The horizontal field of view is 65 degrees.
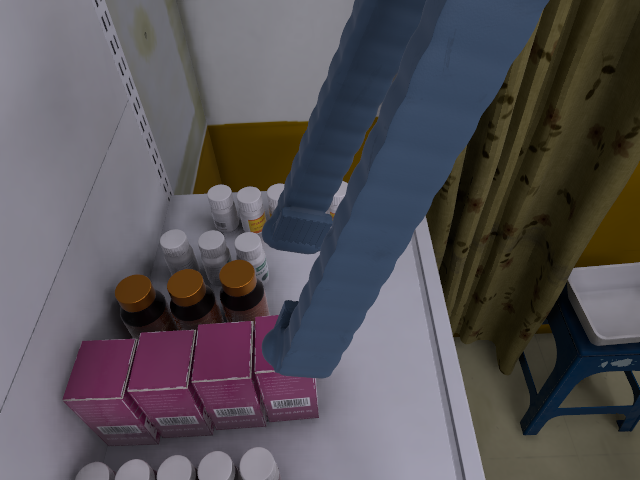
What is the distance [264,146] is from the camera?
1.171m

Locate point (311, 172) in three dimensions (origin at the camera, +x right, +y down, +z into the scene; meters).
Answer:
(-0.006, -0.044, 0.329)

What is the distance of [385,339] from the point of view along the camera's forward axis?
20.67 inches

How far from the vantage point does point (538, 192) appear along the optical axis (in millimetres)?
1247

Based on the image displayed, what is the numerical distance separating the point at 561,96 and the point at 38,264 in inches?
39.51

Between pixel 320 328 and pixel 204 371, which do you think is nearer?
pixel 320 328

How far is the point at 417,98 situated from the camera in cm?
17.9

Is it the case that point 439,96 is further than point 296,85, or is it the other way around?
point 296,85

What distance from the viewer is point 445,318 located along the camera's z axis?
539mm

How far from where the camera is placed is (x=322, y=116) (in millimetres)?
294

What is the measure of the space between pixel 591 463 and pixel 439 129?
1.723 metres

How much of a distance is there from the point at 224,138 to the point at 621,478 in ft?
4.979

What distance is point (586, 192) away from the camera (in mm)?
1114

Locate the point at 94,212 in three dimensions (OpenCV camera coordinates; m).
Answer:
(-0.207, -0.025, 0.460)

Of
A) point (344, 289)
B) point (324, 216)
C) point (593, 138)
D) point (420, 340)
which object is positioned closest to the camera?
point (344, 289)

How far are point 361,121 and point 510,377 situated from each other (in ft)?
5.457

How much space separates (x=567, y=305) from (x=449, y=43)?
1392mm

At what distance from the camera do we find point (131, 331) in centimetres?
49.5

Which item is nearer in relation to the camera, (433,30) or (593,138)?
(433,30)

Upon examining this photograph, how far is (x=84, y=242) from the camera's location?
1.439 feet

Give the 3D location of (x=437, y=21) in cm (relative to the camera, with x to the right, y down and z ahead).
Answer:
(3.8, -7.1, 16.1)

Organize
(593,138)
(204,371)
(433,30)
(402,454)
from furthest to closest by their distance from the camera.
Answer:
(593,138) → (402,454) → (204,371) → (433,30)

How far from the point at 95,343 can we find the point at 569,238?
1111 mm
